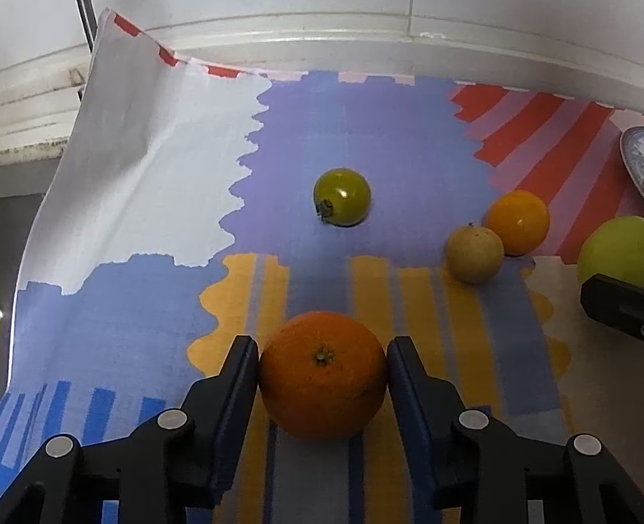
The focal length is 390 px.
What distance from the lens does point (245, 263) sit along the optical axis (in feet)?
0.59

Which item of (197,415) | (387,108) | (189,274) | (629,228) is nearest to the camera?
(197,415)

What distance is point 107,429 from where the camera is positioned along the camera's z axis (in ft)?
0.41

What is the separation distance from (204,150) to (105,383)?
0.540 feet

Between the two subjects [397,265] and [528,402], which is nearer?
[528,402]

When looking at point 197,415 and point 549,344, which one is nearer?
point 197,415

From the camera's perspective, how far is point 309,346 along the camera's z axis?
0.11m

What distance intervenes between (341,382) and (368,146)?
176 mm

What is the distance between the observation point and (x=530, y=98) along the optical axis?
28.5 centimetres

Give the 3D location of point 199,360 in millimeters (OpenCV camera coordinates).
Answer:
(-49, 40, 148)

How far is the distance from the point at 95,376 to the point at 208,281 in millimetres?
68

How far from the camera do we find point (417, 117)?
0.868 ft

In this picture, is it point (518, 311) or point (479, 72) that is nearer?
point (518, 311)

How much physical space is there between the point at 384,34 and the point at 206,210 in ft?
0.67

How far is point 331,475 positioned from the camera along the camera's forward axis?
11.9 centimetres

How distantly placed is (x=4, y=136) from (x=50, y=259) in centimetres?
23.7

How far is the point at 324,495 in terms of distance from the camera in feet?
0.38

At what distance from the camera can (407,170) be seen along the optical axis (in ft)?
0.74

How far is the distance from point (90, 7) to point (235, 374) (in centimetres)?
24.2

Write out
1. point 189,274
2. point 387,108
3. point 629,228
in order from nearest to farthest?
1. point 629,228
2. point 189,274
3. point 387,108

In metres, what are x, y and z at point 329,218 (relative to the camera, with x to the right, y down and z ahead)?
(0.003, -0.021, 0.185)

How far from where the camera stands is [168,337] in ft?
0.51

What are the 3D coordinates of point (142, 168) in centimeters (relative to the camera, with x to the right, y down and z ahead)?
(-12.1, -6.2, 24.0)
